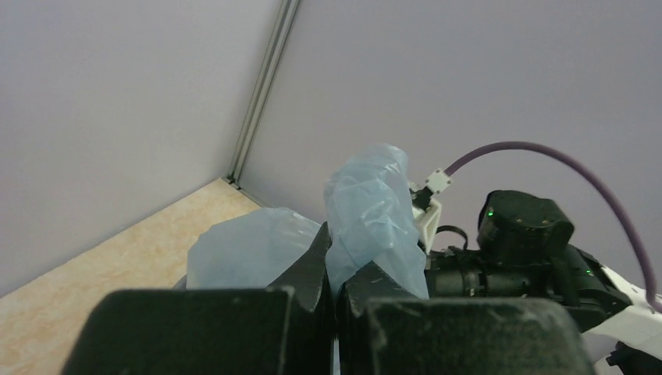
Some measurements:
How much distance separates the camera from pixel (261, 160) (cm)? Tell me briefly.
The scene depth at pixel (261, 160) is 93.9 centimeters.
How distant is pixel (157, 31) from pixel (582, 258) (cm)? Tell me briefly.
The distance separating pixel (582, 258) and pixel (157, 31) is roughly 62.1 centimeters.
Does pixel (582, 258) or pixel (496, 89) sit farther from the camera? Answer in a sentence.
Between pixel (496, 89) and pixel (582, 258), the one that lies farther from the camera is pixel (496, 89).
